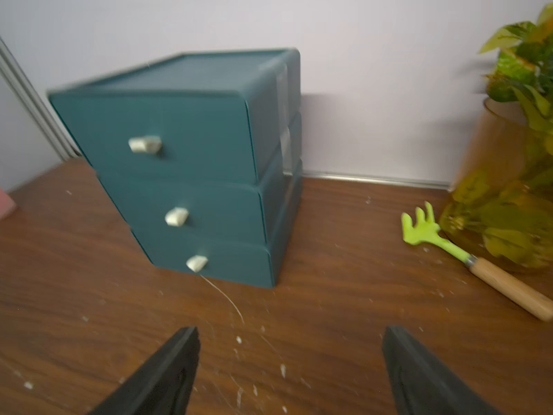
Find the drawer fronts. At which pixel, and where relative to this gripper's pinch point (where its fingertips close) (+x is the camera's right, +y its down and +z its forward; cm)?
(190, 161), offset (-8.4, -9.0, 11.9)

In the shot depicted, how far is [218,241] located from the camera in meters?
0.280

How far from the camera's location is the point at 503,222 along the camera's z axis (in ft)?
0.966

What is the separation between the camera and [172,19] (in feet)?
1.388

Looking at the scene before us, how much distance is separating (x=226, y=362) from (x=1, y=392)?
244 millimetres

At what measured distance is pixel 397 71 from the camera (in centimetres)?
37.2

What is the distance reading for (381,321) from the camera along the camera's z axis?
0.275 metres

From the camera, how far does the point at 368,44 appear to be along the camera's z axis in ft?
1.195

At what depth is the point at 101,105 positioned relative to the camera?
0.201 meters

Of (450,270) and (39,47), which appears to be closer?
(450,270)

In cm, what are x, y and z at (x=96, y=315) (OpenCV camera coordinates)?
(-24.1, 13.5, 31.2)

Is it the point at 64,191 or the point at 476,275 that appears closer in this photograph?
the point at 476,275

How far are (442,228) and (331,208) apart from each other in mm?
178

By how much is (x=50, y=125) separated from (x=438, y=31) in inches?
36.07

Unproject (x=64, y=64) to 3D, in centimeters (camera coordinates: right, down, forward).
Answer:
(-48.8, -30.7, 54.0)

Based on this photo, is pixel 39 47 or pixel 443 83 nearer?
pixel 443 83

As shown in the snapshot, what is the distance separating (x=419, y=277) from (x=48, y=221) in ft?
2.270

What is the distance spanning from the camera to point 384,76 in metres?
0.380

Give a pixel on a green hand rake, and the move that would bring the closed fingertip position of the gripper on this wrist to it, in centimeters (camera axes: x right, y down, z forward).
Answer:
(442,244), offset (23.6, -0.1, 24.3)

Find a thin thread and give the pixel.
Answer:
[223, 294]
